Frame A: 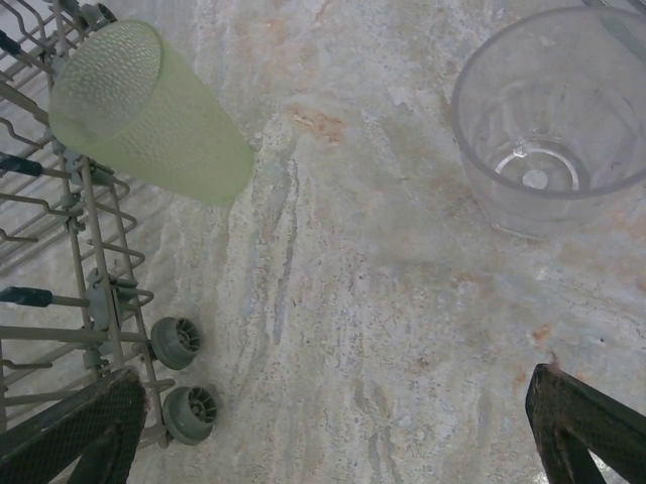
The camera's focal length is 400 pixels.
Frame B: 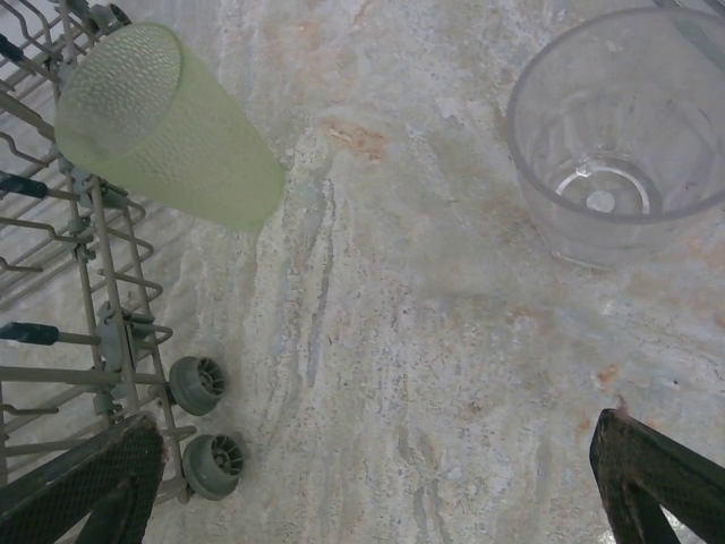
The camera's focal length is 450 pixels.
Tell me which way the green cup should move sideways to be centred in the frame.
right

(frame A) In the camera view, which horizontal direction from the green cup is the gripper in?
right

